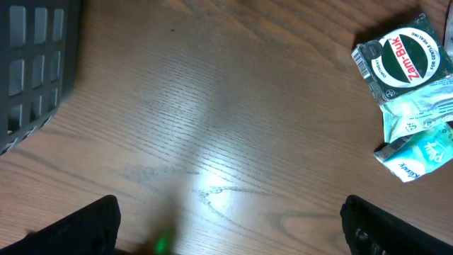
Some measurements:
the teal packet at (419, 151) left or right of hand: right
jaw alignment to the small barcode at (356, 54): 5 in to the right, 1 in up
the small barcode at (356, 54) distance from lens: 9 in
